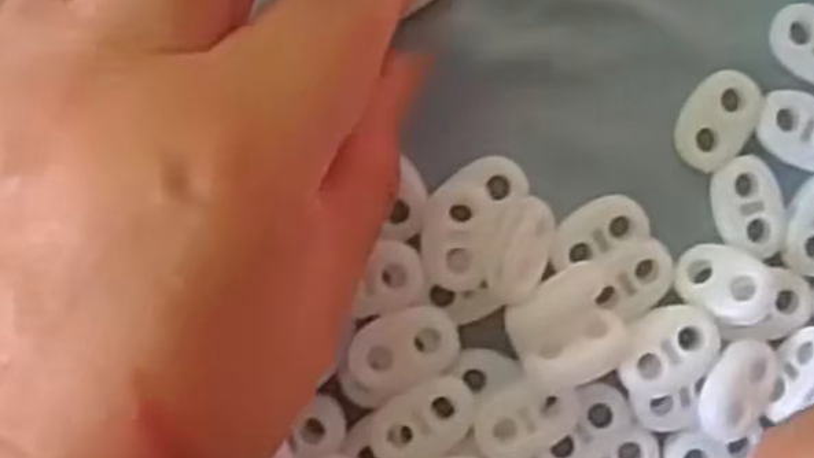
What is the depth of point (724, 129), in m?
0.23
